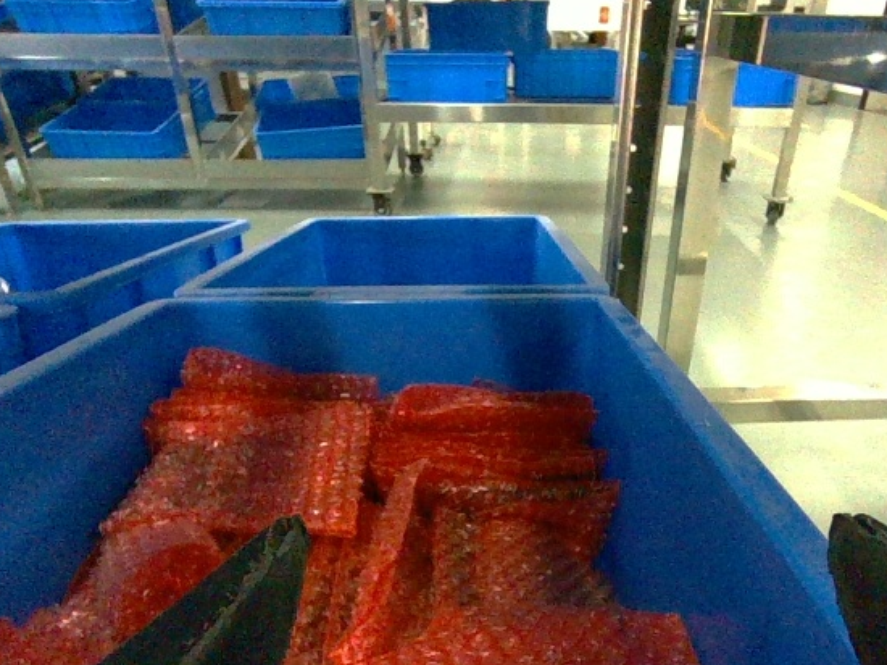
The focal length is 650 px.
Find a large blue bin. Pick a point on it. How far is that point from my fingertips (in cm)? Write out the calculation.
Where the fingertips would meet: pixel (564, 543), depth ≈ 10.1 cm
Large blue bin: pixel (331, 255), depth ≈ 92.4 cm
Forward = object depth − fingertip depth = 92.4 − 10.1 = 82.3 cm
Right of the fingertips ≈ -26.0 cm
Down from the fingertips ≈ -22.5 cm
Total distance = √(forward² + right² + down²) = √(82.3² + (-26.0)² + (-22.5)²) = 89.2 cm
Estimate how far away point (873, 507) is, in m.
0.987
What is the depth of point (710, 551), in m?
0.245
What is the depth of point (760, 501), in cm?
22.0
